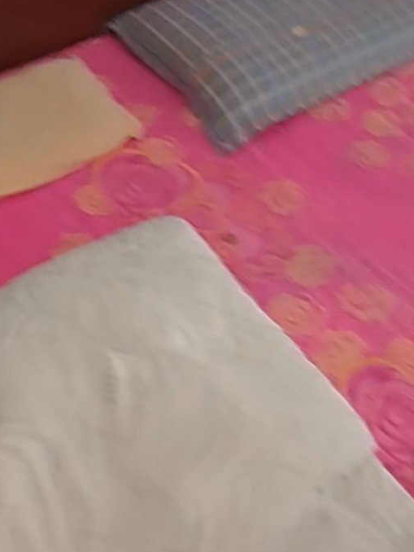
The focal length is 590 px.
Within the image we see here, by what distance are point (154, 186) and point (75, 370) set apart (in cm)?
49.2

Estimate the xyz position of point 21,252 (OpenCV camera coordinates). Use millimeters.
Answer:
(-318, -39, 992)

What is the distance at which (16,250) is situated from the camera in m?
0.992

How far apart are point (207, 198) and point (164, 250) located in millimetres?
274

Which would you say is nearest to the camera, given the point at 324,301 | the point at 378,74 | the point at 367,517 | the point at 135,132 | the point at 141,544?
the point at 141,544

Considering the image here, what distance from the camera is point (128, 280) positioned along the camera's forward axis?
79.3 centimetres

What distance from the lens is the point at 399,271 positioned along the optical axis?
3.425 ft

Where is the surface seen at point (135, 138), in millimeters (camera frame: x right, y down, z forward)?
(-142, -272, 1166)

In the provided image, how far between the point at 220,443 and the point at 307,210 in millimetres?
557

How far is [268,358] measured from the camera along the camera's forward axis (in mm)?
767

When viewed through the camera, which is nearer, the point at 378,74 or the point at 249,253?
the point at 249,253

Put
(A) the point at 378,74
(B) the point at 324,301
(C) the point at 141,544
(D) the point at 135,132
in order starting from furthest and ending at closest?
1. (A) the point at 378,74
2. (D) the point at 135,132
3. (B) the point at 324,301
4. (C) the point at 141,544

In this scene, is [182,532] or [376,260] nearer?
[182,532]

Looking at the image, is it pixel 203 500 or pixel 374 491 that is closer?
pixel 203 500

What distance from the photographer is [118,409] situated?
69.2cm

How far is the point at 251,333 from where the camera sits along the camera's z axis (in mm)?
791

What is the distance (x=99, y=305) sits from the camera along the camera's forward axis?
75.7 cm

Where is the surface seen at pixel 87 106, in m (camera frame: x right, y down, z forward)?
(-0.243, -0.343, 1.191)

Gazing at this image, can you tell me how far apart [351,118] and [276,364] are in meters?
0.721

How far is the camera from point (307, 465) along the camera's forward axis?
2.221 feet

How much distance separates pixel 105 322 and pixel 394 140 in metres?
0.813

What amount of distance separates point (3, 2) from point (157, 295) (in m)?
0.793

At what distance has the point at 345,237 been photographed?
1.077 meters
